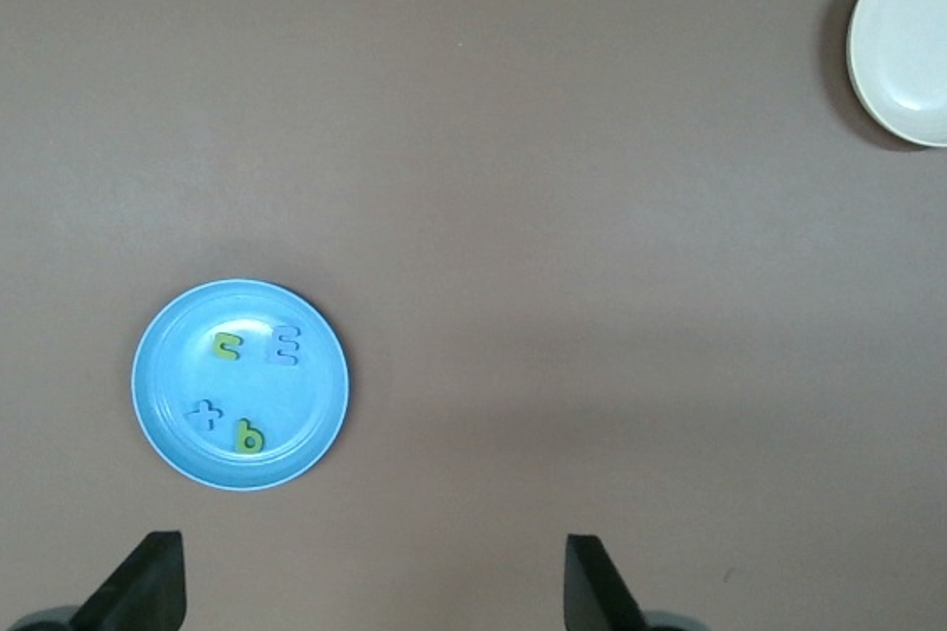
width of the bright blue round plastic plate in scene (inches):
7.8
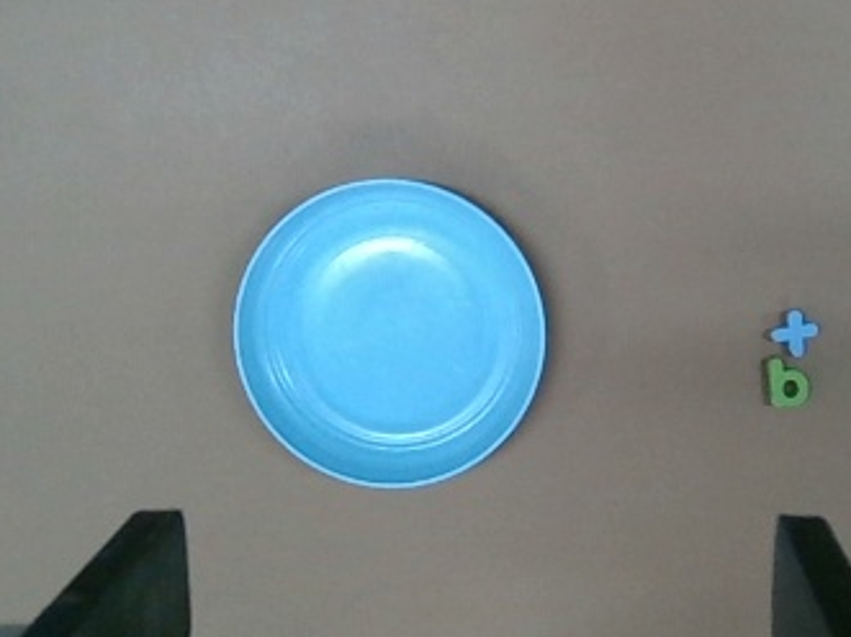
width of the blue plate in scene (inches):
7.8
